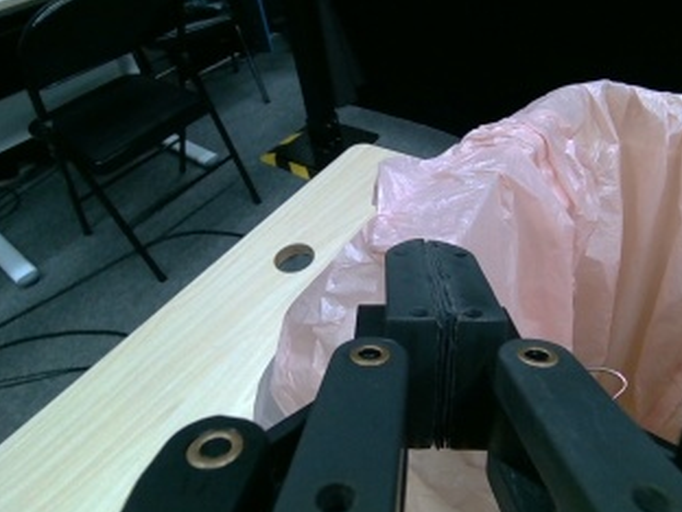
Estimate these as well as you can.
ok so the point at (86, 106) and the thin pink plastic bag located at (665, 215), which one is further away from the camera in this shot The point at (86, 106).
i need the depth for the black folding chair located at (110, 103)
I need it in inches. 58.7 in.
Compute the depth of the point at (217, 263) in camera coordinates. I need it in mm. 605 mm.
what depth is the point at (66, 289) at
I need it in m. 1.577 m.
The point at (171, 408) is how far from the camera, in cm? 46.9 cm.
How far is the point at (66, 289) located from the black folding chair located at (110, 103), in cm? 59.5 cm.
